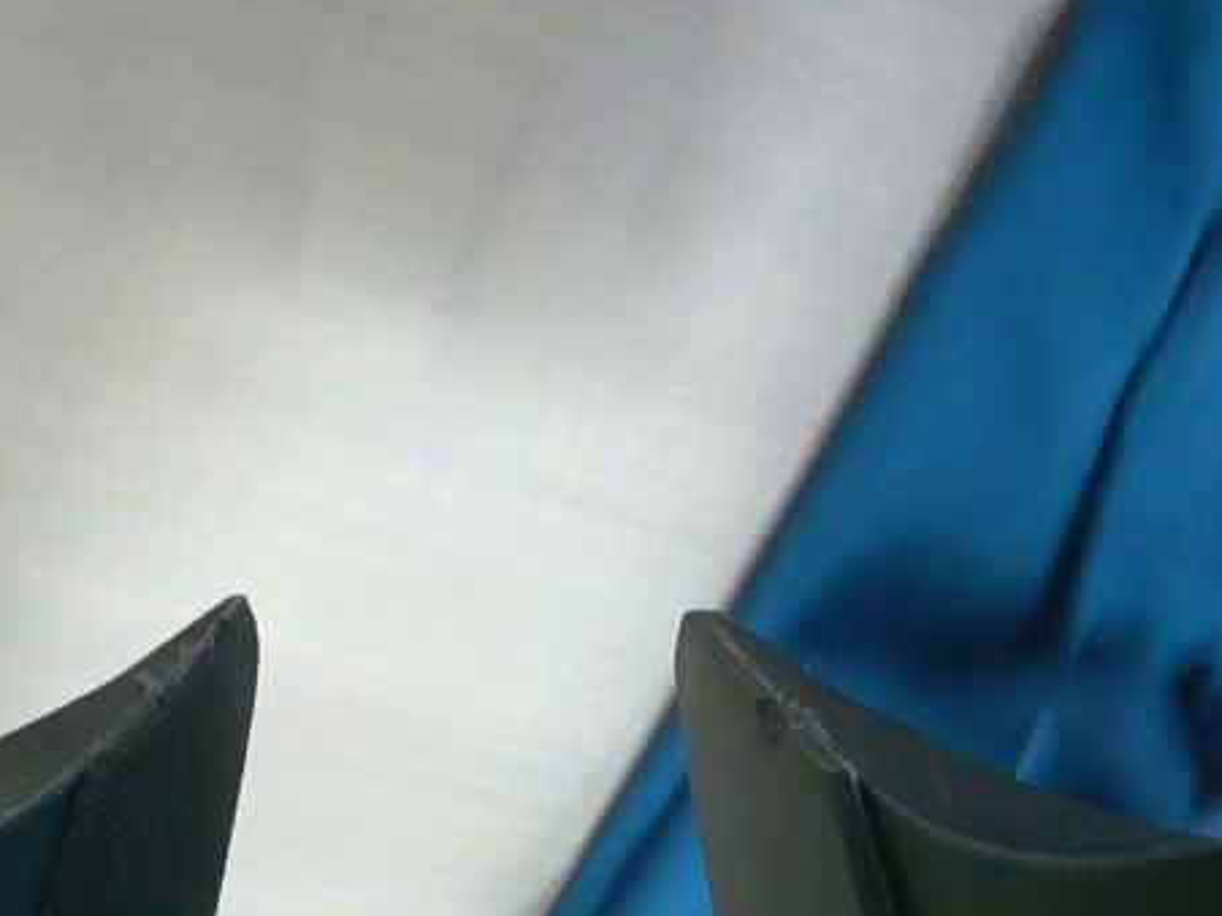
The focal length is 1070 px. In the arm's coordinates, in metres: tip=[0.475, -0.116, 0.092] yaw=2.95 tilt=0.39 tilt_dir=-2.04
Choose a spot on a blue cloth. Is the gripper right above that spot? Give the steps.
Blue cloth: pixel (1071, 537)
Where the gripper would land: (435, 405)
Error right in the picture ≈ 0.140 m
Error up in the picture ≈ -0.033 m
Picture right, in the arm's axes = (cos(yaw), sin(yaw)) = (cos(2.95), sin(2.95)) = (-0.982, 0.190)
Picture up, in the arm's axes = (-sin(yaw), cos(yaw)) = (-0.190, -0.982)
Move = error right × picture right + error up × picture up = 0.140 × (-0.982, 0.190) + (-0.033) × (-0.190, -0.982) = (-0.131, 0.059) m
Target = tip + move = (0.475, -0.116) + (-0.131, 0.059) = (0.344, -0.057) m
Distance to move = √((-0.131)² + 0.059²) = 0.144 m
Lined up (within 0.02 m)? 0.144 ≥ 0.02, so no
